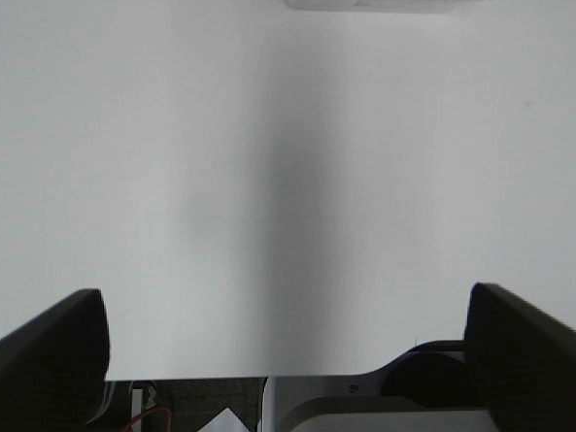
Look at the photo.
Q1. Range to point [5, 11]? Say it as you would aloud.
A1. two hundred ninety-eight millimetres

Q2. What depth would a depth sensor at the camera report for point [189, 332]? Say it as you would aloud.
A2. three hundred twenty-seven millimetres

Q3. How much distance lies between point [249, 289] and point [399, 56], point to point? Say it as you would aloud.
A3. one hundred ninety-one millimetres

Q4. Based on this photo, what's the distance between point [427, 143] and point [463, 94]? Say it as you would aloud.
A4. forty-three millimetres

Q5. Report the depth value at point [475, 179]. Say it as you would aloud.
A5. three hundred forty-two millimetres

